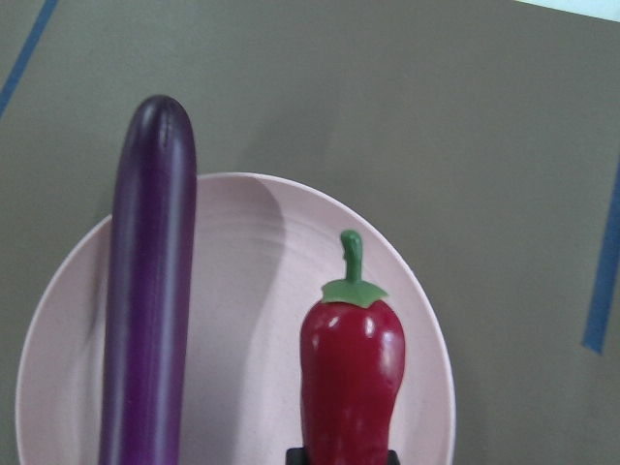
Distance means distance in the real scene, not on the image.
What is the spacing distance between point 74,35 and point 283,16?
0.503ft

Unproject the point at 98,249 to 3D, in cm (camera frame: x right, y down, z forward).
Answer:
(-12.2, 0.8, 25.9)

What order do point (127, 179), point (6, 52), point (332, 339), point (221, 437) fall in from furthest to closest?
point (6, 52) > point (221, 437) > point (127, 179) > point (332, 339)

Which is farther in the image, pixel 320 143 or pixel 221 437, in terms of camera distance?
pixel 320 143

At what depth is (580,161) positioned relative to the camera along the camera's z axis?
0.256m

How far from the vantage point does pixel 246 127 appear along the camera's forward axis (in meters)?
0.287

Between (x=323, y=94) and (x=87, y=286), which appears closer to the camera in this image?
(x=87, y=286)

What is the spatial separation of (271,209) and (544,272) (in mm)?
154

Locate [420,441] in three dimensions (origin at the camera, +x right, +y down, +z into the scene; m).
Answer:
(0.055, 0.103, 0.225)

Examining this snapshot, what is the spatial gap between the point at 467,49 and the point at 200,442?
0.279 m

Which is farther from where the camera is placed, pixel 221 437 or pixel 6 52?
pixel 6 52

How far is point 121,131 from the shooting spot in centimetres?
30.0

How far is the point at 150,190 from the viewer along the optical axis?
213 millimetres

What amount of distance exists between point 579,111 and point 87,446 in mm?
338

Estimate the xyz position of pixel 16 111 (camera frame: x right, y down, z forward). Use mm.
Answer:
(-206, -87, 315)

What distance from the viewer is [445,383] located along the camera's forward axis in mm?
222

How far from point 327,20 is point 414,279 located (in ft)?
0.596

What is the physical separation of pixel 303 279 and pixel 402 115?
116 mm

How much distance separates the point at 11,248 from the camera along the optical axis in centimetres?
29.2

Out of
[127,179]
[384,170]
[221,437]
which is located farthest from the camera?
[384,170]

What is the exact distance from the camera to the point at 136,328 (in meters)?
0.209

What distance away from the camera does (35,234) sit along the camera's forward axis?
0.959 ft

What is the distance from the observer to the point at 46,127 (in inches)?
12.16
